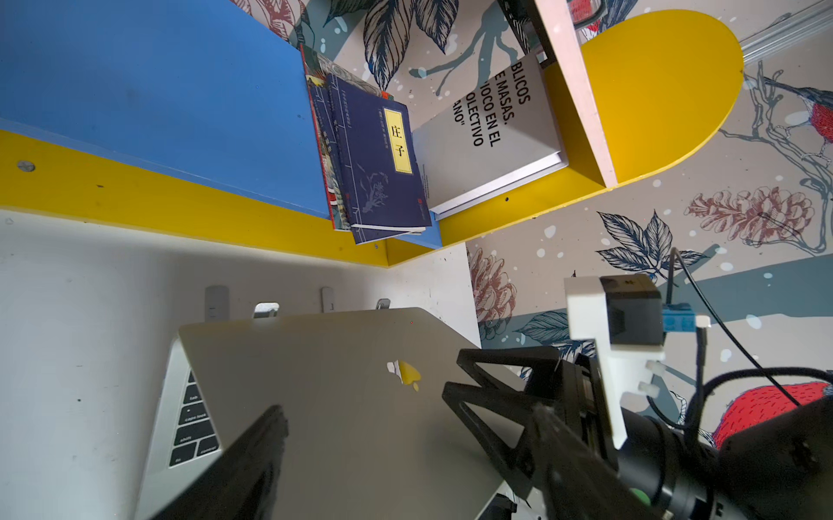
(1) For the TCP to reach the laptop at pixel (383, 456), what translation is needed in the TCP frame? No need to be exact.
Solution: left 18 mm / down 101 mm / forward 48 mm
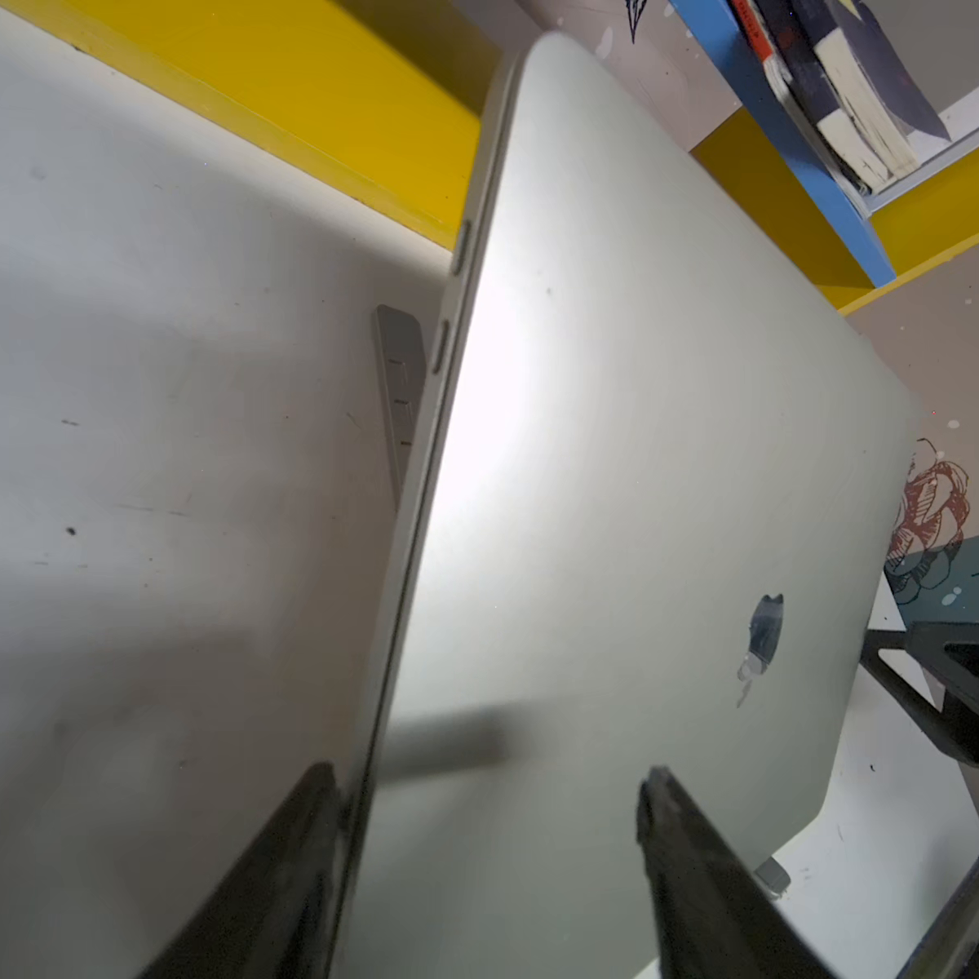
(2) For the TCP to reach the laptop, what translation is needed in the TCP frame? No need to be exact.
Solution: right 39 mm / up 39 mm / forward 54 mm
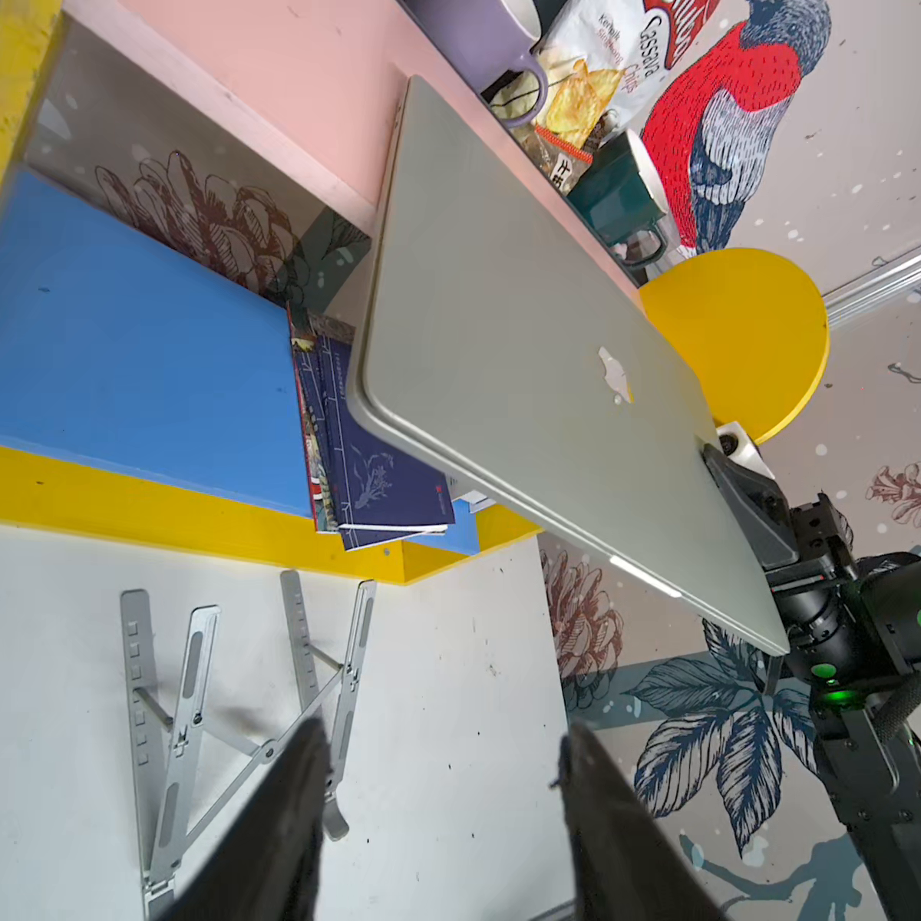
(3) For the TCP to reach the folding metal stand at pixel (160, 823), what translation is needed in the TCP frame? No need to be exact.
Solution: left 214 mm / down 315 mm / forward 162 mm
